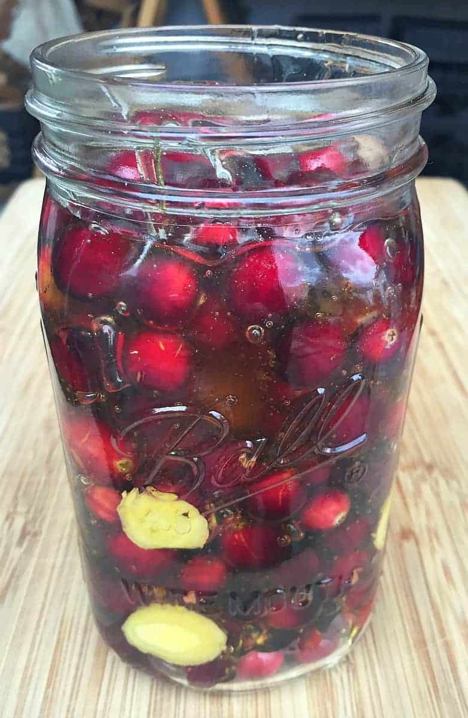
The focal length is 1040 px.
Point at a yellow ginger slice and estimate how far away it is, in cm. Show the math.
Location: (175, 634)
Edges: (124, 622), (225, 646)
Size in pixels = √((225 - 124)² + (646 - 622)²) = 104 px
Real size ≈ 2.6 cm
Depth = focal length · real size / size in pixels = 1040 · 2.6 / 104 = 26.0 cm
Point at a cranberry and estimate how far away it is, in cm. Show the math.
Location: (91, 261)
Edges: (54, 268), (133, 252)
Size in pixels = √((133 - 54)² + (268 - 252)²) = 81 px
Real size ≈ 1.8 cm
Depth = focal length · real size / size in pixels = 1040 · 1.8 / 81 = 23.1 cm
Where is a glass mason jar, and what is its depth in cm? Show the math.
Location: (228, 333)
Edges: (228, 32), (233, 685)
Size in pixels = √((233 - 228)² + (685 - 32)²) = 653 px
Real size ≈ 14.5 cm
Depth = focal length · real size / size in pixels = 1040 · 14.5 / 653 = 23.1 cm
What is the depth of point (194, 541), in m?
0.242
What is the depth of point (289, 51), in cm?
29.1
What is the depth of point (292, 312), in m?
0.219
